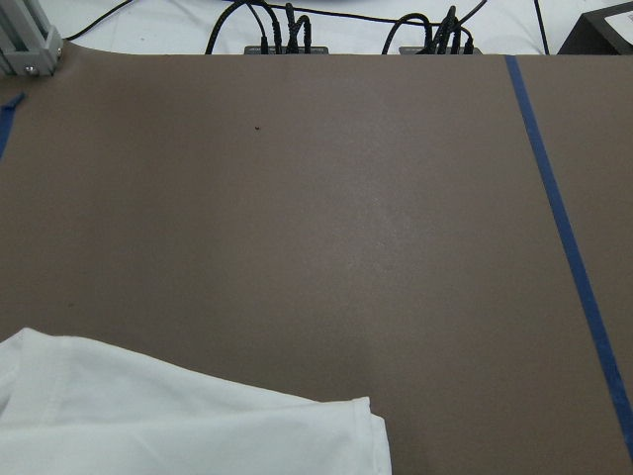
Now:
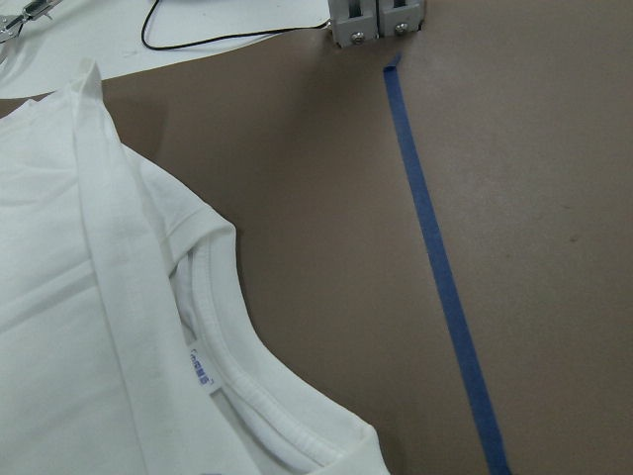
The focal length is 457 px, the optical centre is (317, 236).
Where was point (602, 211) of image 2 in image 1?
[109, 280]
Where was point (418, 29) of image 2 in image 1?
[51, 74]
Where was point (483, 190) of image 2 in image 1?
[22, 244]
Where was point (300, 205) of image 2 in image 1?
out of view
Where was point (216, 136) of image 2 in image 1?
out of view
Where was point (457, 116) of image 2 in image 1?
[42, 167]
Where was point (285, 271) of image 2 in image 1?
out of view
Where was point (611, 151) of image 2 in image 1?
[150, 226]
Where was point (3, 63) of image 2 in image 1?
out of view
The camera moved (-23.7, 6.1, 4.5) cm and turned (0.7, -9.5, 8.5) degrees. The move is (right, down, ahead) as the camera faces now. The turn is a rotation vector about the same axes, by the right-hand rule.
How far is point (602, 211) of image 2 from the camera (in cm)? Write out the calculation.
In image 1: (109, 280)
Lens distortion: small
With the camera's turn undone = (109, 280) rotated by (-0.7, 9.5, -8.5) degrees = (203, 306)
Parallax in x = 203 - 602 = -399 px
Pixels from centre = 203 - 317 = -114 px
Depth = (focal length · move right - pixels from centre · move ahead) / parallax = (457 · (-23.7) - (-114) · 4.5) / (-399) = (-10830.9 - (-513)) / (-399) = -10317.9 / (-399) = 25.9 cm
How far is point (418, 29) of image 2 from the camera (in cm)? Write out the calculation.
In image 1: (51, 74)
Lens distortion: small
With the camera's turn undone = (51, 74) rotated by (-0.7, 9.5, -8.5) degrees = (127, 125)
Parallax in x = 127 - 418 = -291 px
Pixels from centre = 127 - 317 = -190 px
Depth = (focal length · move right - pixels from centre · move ahead) / parallax = (457 · (-23.7) - (-190) · 4.5) / (-291) = (-10830.9 - (-855)) / (-291) = -9975.9 / (-291) = 34.3 cm
